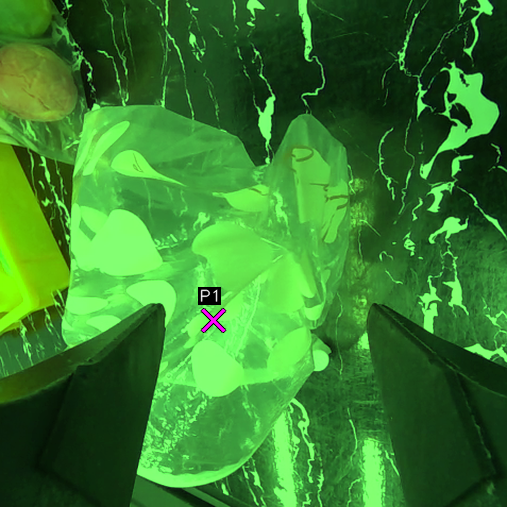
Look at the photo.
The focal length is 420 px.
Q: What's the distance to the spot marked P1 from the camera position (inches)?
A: It's about 6.9 in away.
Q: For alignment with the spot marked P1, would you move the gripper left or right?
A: For the spot marked P1, it's left.
